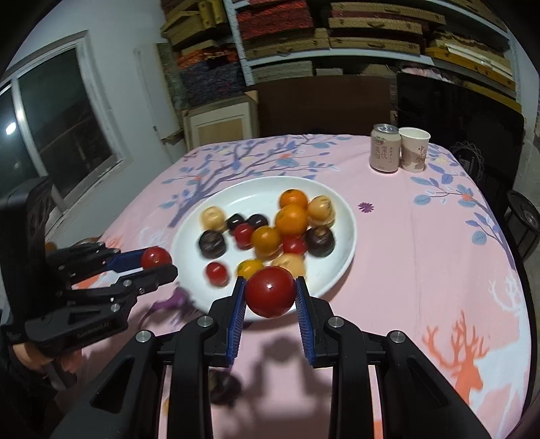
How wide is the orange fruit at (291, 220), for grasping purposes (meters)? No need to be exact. 0.04 m
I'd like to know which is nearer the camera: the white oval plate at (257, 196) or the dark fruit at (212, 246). the dark fruit
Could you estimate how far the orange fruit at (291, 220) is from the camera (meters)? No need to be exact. 0.26 m
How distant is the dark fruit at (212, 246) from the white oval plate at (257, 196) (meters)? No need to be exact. 0.13 m
